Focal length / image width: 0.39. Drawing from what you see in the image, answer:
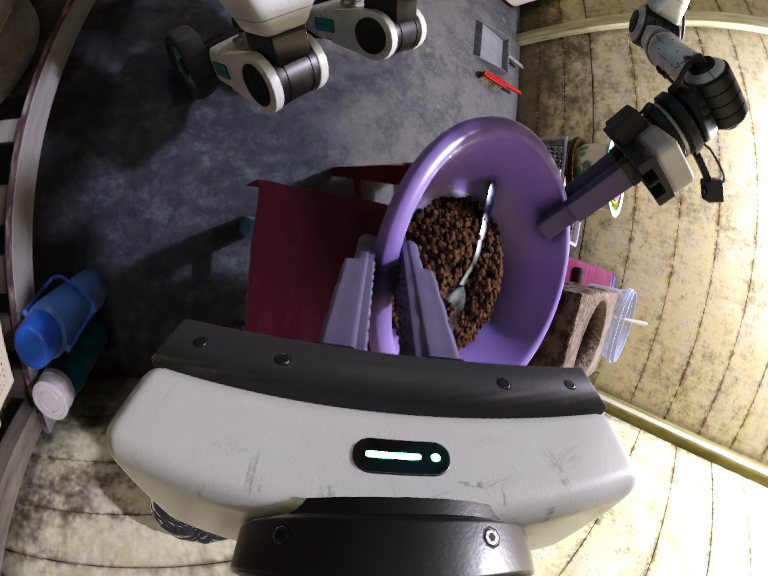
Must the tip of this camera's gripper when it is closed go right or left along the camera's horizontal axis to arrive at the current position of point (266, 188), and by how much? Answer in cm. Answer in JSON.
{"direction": "left", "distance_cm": 9.7}

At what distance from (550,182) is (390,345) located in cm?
23.7

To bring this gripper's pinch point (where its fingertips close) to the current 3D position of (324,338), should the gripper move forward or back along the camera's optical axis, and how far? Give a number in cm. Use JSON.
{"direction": "back", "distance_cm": 10.9}

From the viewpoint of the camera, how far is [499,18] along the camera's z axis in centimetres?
107.2

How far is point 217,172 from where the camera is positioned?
2.247 feet

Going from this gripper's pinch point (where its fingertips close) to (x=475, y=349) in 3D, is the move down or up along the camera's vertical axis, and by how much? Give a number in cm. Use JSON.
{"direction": "down", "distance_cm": 9.5}

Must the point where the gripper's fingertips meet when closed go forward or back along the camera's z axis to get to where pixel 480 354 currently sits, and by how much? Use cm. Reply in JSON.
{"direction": "forward", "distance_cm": 12.5}

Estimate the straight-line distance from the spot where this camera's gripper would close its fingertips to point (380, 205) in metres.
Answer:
0.10

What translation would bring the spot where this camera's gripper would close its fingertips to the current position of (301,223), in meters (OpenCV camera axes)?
(-0.072, -0.032, 0.040)

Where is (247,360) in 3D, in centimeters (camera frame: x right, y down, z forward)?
(-3.4, 1.8, 6.8)

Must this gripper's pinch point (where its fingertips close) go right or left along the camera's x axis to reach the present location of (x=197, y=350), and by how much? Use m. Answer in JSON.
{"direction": "left", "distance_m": 0.050}

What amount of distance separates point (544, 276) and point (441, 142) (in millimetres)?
240

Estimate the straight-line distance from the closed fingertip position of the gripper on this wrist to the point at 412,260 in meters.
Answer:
0.04

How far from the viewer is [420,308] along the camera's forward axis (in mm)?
124

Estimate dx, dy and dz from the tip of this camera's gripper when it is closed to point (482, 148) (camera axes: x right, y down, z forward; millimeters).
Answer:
(84, -98, 27)

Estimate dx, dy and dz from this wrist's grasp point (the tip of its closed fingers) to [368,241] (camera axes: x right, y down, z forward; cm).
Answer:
(-1.1, -0.5, -2.1)

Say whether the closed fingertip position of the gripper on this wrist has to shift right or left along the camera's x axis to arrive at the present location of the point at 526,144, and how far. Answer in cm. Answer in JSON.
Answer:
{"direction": "right", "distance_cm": 12.4}

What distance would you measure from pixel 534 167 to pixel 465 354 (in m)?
0.22

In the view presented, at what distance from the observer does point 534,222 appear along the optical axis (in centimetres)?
31.8

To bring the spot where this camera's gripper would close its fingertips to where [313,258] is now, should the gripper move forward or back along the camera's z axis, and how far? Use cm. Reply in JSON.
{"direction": "forward", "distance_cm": 5.5}
